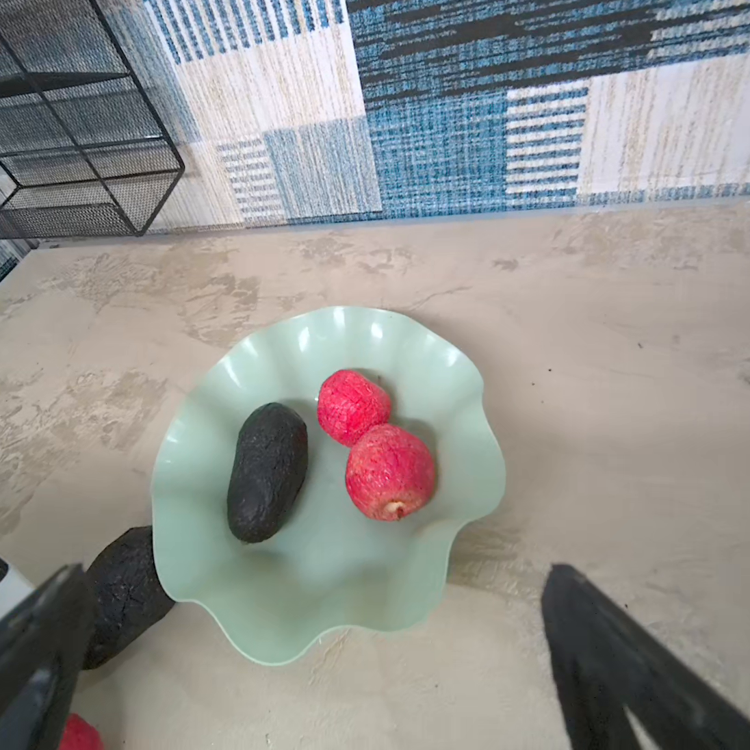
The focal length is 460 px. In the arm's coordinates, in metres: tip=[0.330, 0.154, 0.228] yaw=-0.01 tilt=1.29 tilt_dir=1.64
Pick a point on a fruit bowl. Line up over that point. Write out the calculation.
Fruit bowl: at (345, 569)
Spot straight below the gripper: below the image
Error right in the image ≈ -0.036 m
Error up in the image ≈ 0.085 m
Image right, in the arm's axes = (cos(yaw), sin(yaw)) = (cos(-0.01), sin(-0.01)) = (1.000, -0.010)
Image up, in the arm's axes = (-sin(yaw), cos(yaw)) = (0.010, 1.000)
Move = error right × image right + error up × image up = -0.036 × (1.000, -0.010) + 0.085 × (0.010, 1.000) = (-0.035, 0.085) m
New position = tip + move = (0.330, 0.154) + (-0.035, 0.085) = (0.295, 0.239) m
Distance to move = √((-0.035)² + 0.085²) = 0.092 m
Lined up before the move (within 0.02 m)? 0.092 ≥ 0.02, so no
